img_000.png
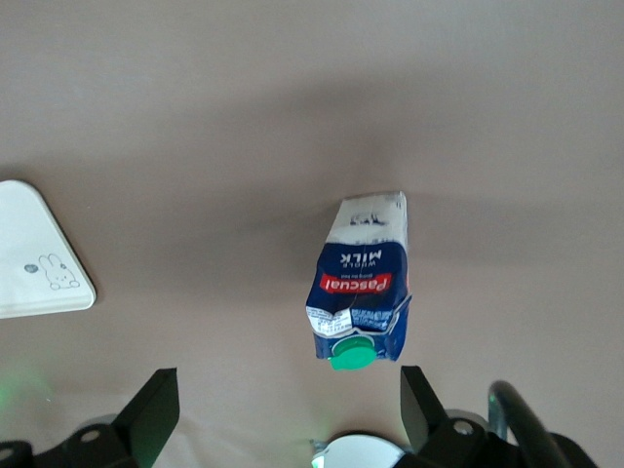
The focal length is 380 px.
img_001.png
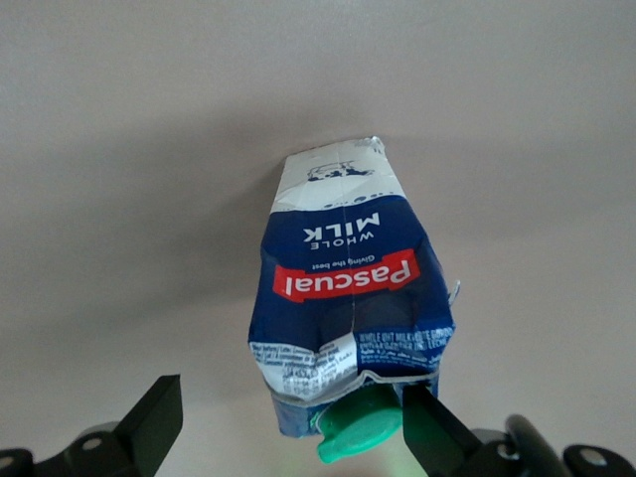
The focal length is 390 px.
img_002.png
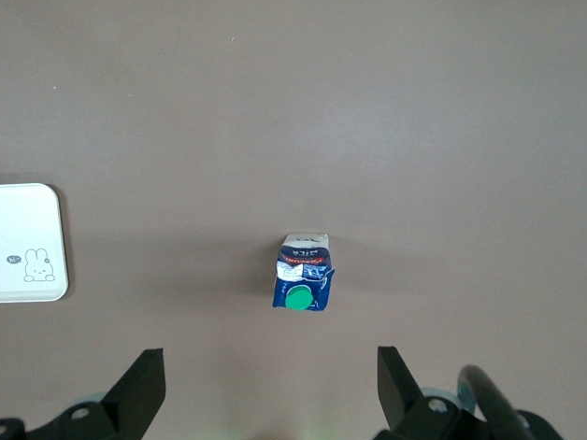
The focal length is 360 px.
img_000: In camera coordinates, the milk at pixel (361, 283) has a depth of 11.5 inches.
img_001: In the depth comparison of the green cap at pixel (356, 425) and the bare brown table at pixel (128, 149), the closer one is the green cap.
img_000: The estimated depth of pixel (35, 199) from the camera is 20.5 inches.
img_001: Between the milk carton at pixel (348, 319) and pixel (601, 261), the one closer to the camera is the milk carton at pixel (348, 319).
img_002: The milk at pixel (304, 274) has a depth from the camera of 17.7 inches.
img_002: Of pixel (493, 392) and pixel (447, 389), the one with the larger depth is pixel (447, 389).
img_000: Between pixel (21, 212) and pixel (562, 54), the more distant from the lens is pixel (21, 212).
